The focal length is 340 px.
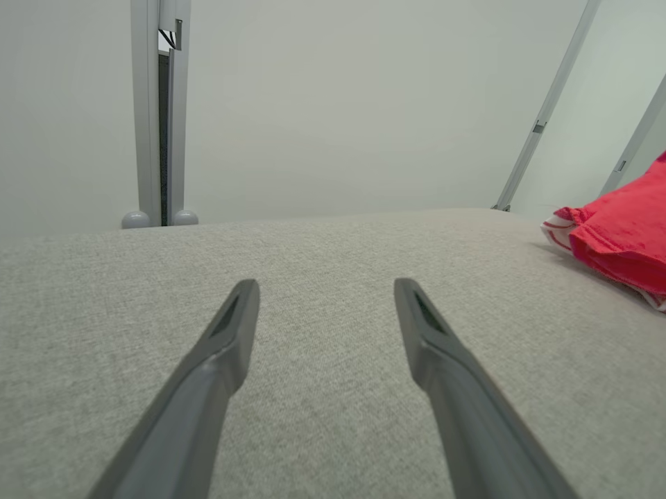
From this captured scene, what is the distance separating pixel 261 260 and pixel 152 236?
6.8 centimetres

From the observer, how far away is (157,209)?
501 mm

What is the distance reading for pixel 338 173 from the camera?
0.658m

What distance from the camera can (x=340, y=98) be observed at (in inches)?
23.15

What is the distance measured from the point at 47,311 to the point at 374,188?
0.650m

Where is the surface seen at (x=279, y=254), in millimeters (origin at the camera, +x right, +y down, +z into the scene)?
(-34, 4, 217)

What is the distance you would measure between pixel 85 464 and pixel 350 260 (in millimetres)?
175

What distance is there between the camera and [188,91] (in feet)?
1.495

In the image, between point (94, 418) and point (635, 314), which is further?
point (635, 314)

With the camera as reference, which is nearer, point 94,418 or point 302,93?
point 94,418

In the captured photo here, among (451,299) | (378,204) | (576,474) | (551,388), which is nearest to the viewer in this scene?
(576,474)

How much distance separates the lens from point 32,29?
34.2 cm

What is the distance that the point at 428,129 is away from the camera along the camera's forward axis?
2.401ft

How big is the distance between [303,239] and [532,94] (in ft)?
2.993

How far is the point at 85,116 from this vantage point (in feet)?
1.326

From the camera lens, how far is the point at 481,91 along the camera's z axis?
765mm

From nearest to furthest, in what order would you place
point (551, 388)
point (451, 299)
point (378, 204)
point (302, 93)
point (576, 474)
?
point (576, 474), point (551, 388), point (451, 299), point (302, 93), point (378, 204)

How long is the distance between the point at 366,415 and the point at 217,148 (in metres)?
0.483

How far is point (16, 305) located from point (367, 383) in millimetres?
144

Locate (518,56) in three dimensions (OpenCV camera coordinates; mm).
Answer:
(429, -448, 778)

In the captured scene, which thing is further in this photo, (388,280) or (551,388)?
(388,280)

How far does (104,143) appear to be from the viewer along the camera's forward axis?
1.404ft

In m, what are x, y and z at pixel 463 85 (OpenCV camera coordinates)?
(0.278, -0.351, 0.726)
